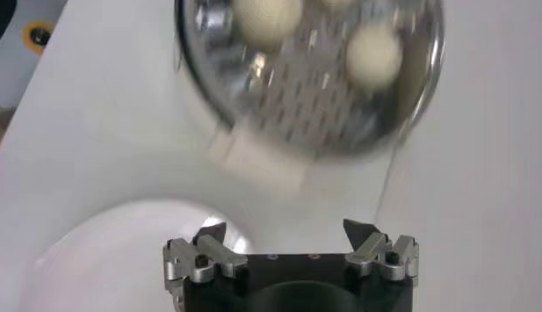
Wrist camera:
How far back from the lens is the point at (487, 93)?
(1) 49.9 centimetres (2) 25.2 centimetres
1
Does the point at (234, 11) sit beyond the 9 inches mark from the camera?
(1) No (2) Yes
2
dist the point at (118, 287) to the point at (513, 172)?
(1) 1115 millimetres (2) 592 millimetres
2
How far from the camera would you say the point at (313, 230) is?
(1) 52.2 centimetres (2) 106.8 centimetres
1
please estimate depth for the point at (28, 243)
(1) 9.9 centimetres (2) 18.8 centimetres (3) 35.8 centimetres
3
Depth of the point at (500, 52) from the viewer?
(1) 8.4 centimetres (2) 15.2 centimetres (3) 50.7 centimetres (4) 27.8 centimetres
3
